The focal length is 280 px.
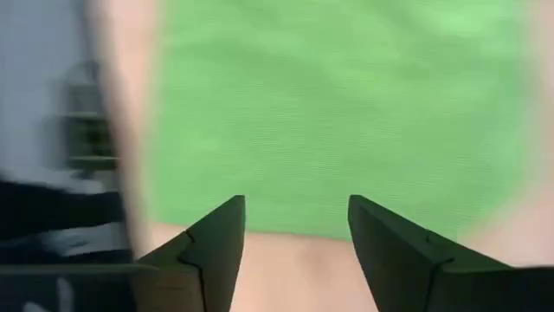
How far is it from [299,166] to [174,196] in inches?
4.75

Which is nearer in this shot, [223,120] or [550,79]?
[550,79]

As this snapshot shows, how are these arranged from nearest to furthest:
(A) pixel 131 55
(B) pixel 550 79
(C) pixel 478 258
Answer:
(C) pixel 478 258
(B) pixel 550 79
(A) pixel 131 55

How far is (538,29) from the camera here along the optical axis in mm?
177

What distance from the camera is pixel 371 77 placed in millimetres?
208

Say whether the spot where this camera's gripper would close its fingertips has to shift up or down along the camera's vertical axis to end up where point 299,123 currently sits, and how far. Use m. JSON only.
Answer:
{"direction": "up", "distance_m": 0.046}

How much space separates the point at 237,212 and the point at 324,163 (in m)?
0.13

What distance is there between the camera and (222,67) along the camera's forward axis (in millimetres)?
253

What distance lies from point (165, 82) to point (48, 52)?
0.17 m

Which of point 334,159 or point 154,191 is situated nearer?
point 334,159

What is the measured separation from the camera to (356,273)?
0.20 meters

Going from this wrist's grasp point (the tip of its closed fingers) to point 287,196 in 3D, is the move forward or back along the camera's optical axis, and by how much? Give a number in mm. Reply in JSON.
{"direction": "forward", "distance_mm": 111}

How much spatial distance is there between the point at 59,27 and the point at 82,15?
0.112ft

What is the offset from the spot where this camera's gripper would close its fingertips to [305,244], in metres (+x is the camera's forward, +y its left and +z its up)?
(0.102, -0.011, -0.047)

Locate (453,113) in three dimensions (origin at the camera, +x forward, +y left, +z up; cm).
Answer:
(18.8, -12.0, 2.9)

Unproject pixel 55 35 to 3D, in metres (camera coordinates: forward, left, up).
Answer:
(0.329, 0.261, 0.145)

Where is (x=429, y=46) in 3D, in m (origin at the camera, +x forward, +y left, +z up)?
(0.197, -0.109, 0.079)

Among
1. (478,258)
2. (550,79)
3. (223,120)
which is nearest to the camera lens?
(478,258)

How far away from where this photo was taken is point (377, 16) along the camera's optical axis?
8.34 inches

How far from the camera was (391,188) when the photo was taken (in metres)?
0.20

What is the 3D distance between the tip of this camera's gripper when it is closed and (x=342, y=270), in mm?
116

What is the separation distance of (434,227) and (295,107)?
0.430ft

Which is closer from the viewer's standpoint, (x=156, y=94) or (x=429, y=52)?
(x=429, y=52)

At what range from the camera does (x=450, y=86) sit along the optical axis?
0.624ft

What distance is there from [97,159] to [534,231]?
33.0 centimetres

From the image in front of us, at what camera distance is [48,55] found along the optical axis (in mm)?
318

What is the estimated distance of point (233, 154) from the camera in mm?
240
